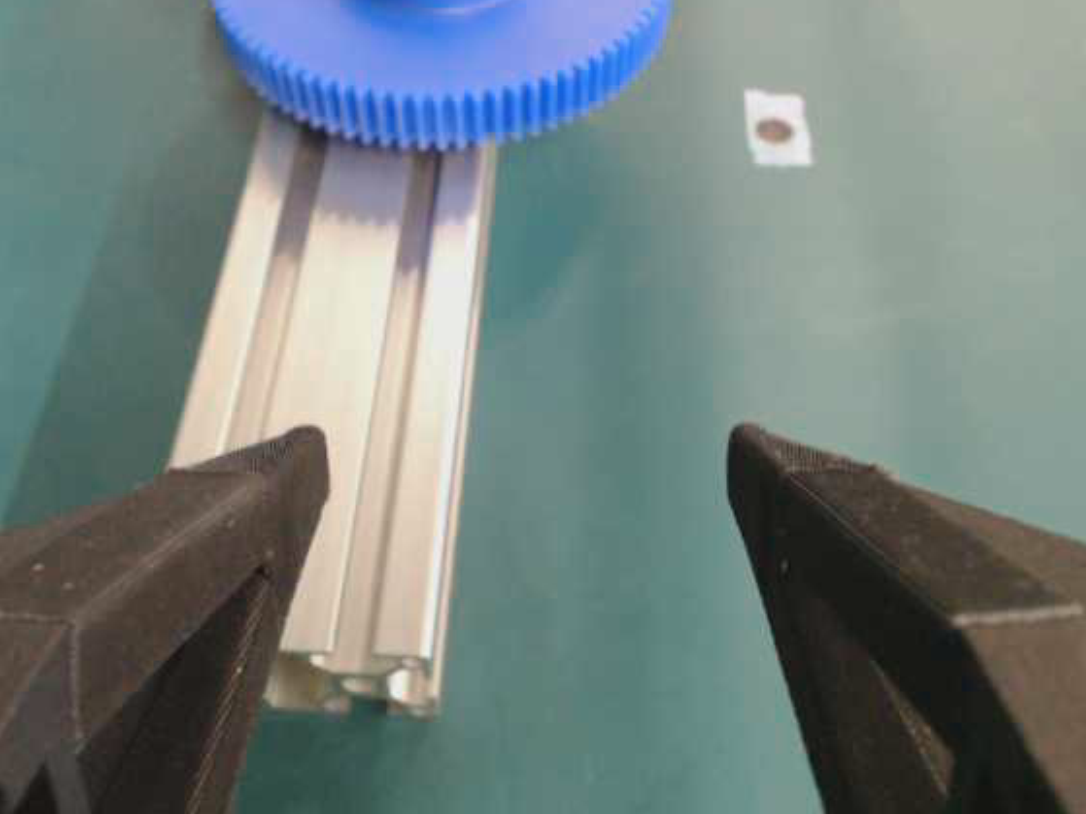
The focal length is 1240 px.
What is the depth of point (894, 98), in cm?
37.6
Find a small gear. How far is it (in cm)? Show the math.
Location: (443, 26)
Edge pixels: (232, 47), (657, 47)
Span in the image = 657 − 232 = 425 px
Actual span ≈ 10.7 cm
Depth = focal length × actual span ÷ span in the image = 1240 × 10.7 ÷ 425 = 31.2 cm
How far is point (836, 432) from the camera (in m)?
0.302
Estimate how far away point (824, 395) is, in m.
0.309
